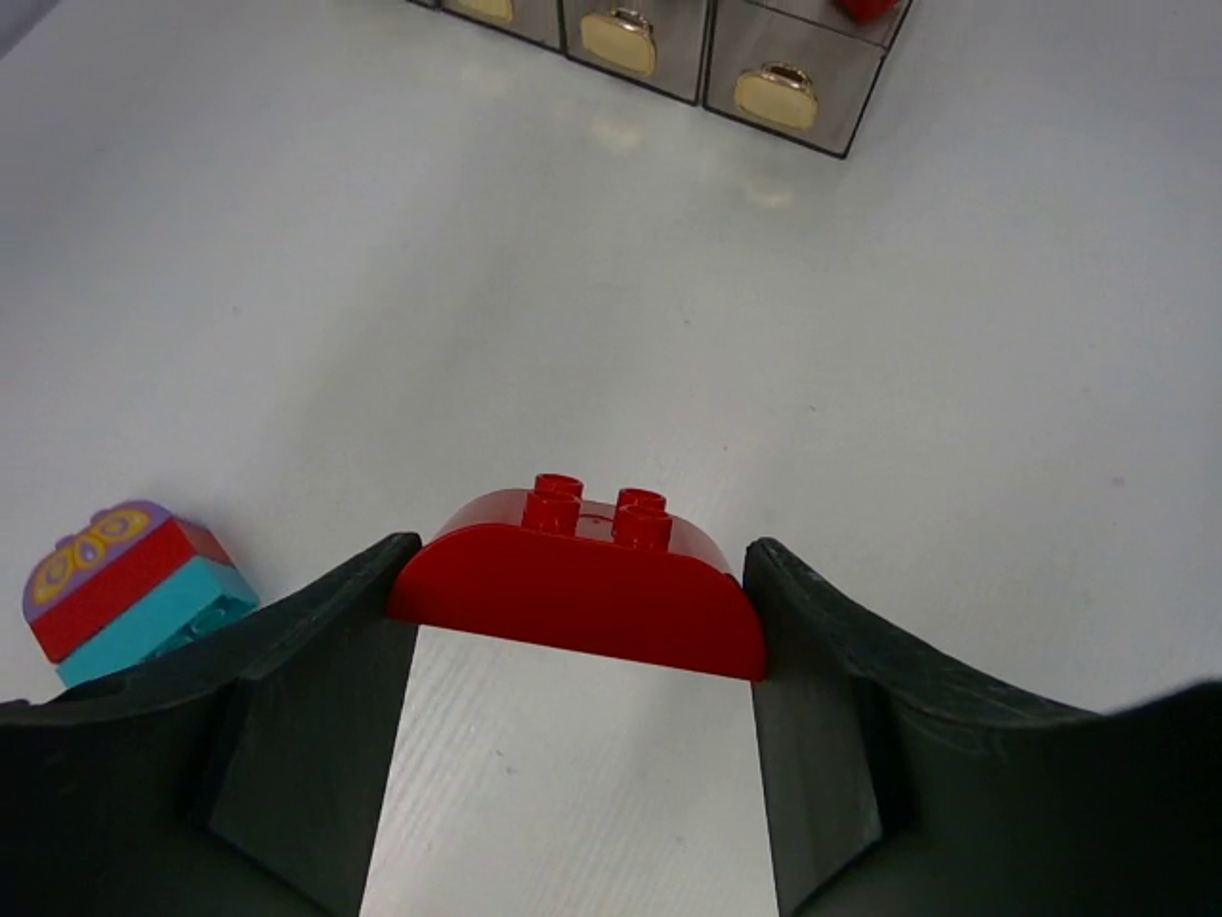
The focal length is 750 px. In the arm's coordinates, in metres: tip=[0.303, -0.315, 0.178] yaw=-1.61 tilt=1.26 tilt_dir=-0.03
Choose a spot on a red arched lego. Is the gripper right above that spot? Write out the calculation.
Red arched lego: at (554, 568)
Going straight down, the gripper lands at: (575, 555)
Offset right in the image ~ -0.002 m
Offset up in the image ~ -0.011 m
Image right, in the arm's axes = (cos(yaw), sin(yaw)) = (cos(-1.61), sin(-1.61)) = (-0.039, -0.999)
Image up, in the arm's axes = (-sin(yaw), cos(yaw)) = (0.999, -0.039)
Move = offset right * image right + offset up * image up = -0.002 * (-0.039, -0.999) + (-0.011) * (0.999, -0.039) = (-0.011, 0.002) m
New position = tip + move = (0.303, -0.315) + (-0.011, 0.002) = (0.292, -0.313) m
Length of the move = sqrt((-0.011)**2 + 0.002**2) = 0.011 m
Lined up (within 0.02 m)? 0.011 < 0.02, so yes
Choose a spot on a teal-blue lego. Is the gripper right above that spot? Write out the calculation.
Teal-blue lego: at (205, 593)
Going straight down, the gripper lands at: (575, 555)
Offset right in the image ~ -0.147 m
Offset up in the image ~ 0.019 m (measured in the arm's xy plane; from this camera angle, the point appears below the landing spot)
Image right, in the arm's axes = (cos(yaw), sin(yaw)) = (cos(-1.61), sin(-1.61)) = (-0.039, -0.999)
Image up, in the arm's axes = (-sin(yaw), cos(yaw)) = (0.999, -0.039)
Move = offset right * image right + offset up * image up = -0.147 * (-0.039, -0.999) + 0.019 * (0.999, -0.039) = (0.025, 0.146) m
New position = tip + move = (0.303, -0.315) + (0.025, 0.146) = (0.328, -0.169) m
Length of the move = sqrt(0.025**2 + 0.146**2) = 0.148 m
Lined up (within 0.02 m)? 0.148 >= 0.02, so no
